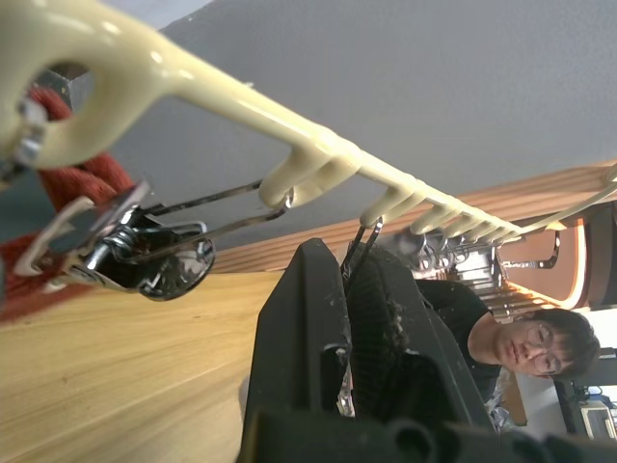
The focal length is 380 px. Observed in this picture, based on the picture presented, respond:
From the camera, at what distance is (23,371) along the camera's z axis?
0.24 meters

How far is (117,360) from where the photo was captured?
29.5 cm

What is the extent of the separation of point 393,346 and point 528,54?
526 millimetres

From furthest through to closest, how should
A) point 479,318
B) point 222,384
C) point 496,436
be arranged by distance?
point 479,318 → point 222,384 → point 496,436

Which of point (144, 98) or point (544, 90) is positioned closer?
point (144, 98)

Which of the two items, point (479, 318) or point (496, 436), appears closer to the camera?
point (496, 436)

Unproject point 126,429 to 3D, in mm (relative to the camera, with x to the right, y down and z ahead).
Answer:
(-137, 150, 282)

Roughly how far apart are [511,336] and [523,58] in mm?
698

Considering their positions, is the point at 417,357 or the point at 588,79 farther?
the point at 588,79

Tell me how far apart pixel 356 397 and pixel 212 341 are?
350 mm

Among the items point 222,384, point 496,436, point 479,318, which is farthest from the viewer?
point 479,318

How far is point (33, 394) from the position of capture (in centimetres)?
23.6

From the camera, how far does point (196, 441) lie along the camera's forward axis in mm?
330

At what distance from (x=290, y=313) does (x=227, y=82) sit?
0.136 ft

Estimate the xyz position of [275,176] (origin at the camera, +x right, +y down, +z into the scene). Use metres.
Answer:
(-0.007, -0.012, 0.086)

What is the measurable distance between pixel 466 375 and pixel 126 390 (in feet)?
1.00

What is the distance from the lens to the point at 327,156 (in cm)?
7.6

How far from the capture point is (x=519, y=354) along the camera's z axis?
909 mm

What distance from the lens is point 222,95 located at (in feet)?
0.21

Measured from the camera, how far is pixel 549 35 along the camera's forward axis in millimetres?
443

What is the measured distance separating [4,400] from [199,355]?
0.548ft

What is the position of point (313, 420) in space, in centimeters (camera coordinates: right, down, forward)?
(0.1, 2.5, 4.9)

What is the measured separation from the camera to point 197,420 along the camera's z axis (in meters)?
0.34
